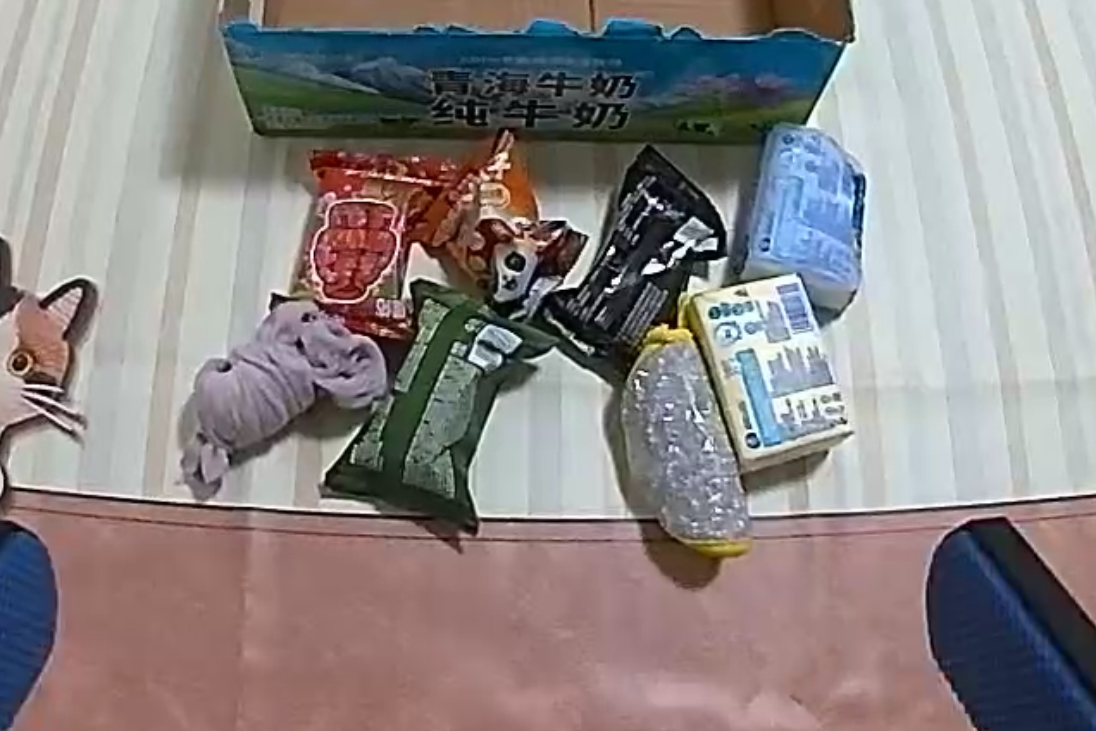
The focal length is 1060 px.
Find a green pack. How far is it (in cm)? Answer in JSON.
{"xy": [442, 409], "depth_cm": 48.7}
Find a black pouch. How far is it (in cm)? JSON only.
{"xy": [640, 254], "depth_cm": 54.7}
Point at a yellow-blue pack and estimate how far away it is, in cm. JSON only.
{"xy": [769, 374], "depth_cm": 49.7}
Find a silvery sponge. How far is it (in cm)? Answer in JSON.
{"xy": [683, 452], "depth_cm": 48.8}
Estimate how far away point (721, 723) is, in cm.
45.9
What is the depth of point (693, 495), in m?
0.479
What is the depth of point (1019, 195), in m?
0.594
